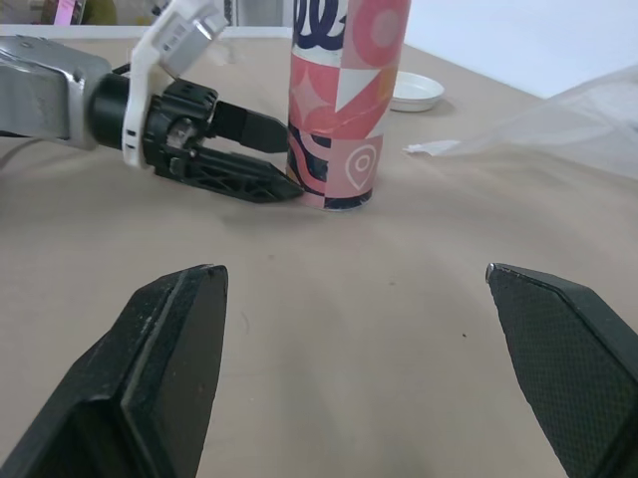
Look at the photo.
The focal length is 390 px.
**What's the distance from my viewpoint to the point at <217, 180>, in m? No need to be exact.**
0.25 meters

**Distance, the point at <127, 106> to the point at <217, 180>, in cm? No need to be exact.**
7 centimeters

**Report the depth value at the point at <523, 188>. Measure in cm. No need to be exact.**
33 centimeters

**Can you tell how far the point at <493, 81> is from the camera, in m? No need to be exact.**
0.64 meters

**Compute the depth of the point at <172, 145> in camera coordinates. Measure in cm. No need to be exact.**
24 centimeters

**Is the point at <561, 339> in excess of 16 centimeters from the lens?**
No

